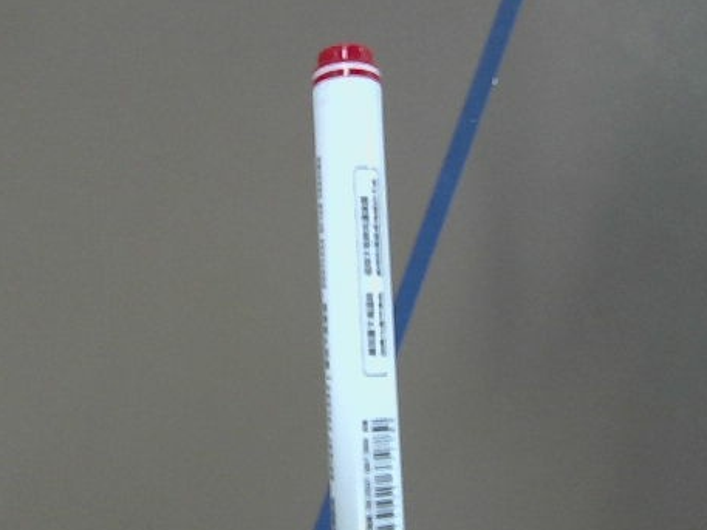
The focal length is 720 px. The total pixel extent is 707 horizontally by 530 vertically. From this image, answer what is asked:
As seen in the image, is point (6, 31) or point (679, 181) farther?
point (679, 181)

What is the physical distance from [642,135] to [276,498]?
24.8 centimetres

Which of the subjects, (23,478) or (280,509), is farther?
(280,509)

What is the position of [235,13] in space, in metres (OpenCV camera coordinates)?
(-0.050, -0.107, 0.305)

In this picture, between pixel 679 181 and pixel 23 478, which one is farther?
pixel 679 181

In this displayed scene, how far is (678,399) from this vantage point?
1.214 feet

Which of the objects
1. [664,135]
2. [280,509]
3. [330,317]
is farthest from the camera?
[664,135]

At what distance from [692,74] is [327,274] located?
0.307m

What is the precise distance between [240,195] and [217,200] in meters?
0.010

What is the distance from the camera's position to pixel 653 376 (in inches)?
14.41

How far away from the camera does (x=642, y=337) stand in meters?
0.364

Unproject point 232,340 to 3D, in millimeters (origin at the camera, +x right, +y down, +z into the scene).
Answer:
(-52, 33, 305)

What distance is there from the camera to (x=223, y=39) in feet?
0.995

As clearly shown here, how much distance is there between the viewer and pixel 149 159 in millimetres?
295

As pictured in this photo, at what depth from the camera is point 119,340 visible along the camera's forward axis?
0.954 ft

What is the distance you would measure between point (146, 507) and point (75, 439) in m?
0.041

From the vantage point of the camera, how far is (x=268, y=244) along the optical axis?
1.015 feet

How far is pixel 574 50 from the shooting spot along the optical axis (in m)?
0.353

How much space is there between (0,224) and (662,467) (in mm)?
331

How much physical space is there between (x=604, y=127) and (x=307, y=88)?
5.86 inches

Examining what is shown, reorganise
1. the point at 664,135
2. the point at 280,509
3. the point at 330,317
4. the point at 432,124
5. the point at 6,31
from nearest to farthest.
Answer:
the point at 330,317 < the point at 6,31 < the point at 280,509 < the point at 432,124 < the point at 664,135

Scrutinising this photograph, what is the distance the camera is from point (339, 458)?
0.445 ft

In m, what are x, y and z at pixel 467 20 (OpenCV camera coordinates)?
(0.052, -0.112, 0.336)
